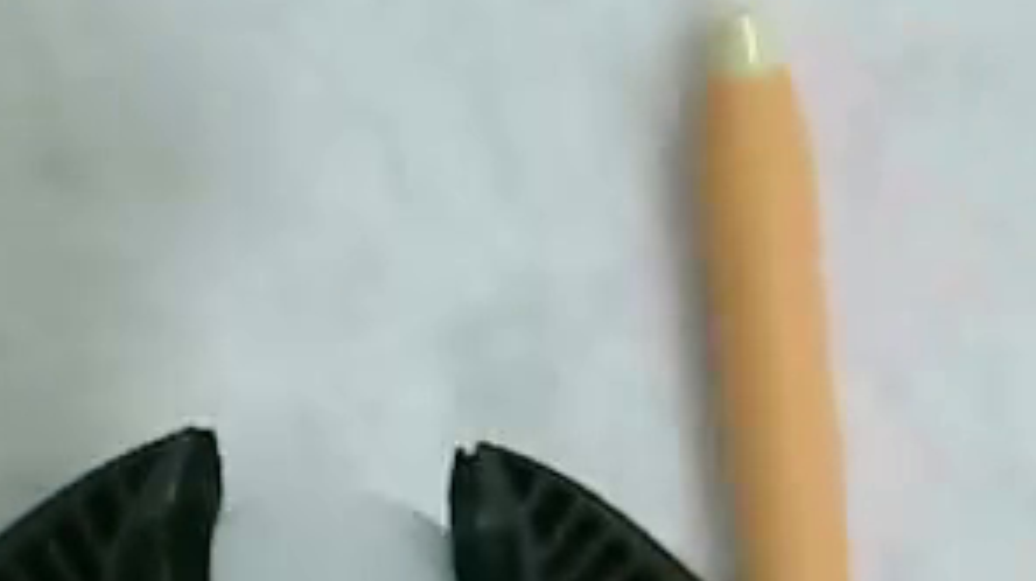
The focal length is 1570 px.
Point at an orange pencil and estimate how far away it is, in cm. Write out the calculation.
Location: (757, 180)
Edges: (718, 371), (826, 360)
Size in the image = sqrt((826 - 718)**2 + (371 - 360)**2) = 109 px
Real size ~ 1.1 cm
Depth = focal length * real size / size in the image = 1570 * 1.1 / 109 = 15.8 cm
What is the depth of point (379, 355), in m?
0.167
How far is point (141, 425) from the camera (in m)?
0.170
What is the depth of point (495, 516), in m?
0.122
